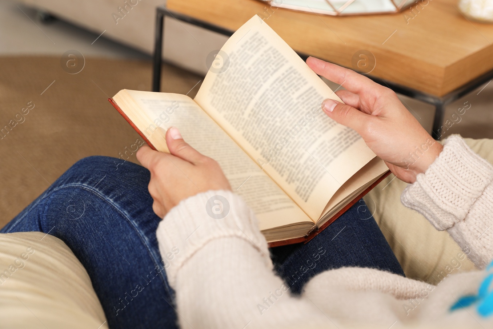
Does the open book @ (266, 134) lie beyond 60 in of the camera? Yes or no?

No.

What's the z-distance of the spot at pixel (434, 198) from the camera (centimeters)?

70.5 cm.

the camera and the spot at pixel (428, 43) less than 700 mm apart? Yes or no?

No.

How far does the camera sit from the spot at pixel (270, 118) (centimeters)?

73.5 cm.

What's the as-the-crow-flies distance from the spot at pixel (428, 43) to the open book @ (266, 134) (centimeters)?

33.3 cm.

